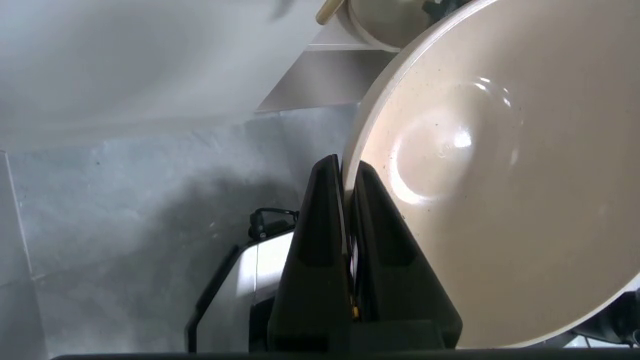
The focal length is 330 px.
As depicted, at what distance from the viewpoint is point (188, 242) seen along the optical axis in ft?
2.356

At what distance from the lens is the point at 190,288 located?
0.719m

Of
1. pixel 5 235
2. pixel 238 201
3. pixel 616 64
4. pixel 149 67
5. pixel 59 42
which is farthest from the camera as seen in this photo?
pixel 238 201

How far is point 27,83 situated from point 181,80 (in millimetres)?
134

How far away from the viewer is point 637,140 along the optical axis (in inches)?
5.45

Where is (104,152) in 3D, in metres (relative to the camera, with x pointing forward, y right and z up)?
(0.653, -0.433, 0.061)

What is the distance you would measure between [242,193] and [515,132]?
0.670 m

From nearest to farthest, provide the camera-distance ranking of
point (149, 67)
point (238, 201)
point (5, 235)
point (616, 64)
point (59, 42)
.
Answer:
point (616, 64) → point (59, 42) → point (149, 67) → point (5, 235) → point (238, 201)

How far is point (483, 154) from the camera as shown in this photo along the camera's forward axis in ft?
0.548

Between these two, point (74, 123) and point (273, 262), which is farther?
point (273, 262)

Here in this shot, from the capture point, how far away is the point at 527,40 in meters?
0.136

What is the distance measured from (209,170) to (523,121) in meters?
0.676

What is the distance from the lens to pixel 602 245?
0.480 feet

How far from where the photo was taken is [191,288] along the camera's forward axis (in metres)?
0.720

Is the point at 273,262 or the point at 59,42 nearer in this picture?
the point at 59,42

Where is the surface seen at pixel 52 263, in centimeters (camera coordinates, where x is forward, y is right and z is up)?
(61.0, -50.5, -15.3)

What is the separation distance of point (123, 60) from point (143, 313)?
0.582 m

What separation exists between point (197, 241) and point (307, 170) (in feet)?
1.024

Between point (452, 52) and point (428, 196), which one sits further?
point (428, 196)

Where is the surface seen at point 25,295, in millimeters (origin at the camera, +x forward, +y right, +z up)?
(567, -517, -199)

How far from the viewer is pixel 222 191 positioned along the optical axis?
2.465ft

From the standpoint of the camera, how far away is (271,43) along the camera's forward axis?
0.333 m

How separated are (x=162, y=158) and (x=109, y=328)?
1.189 ft
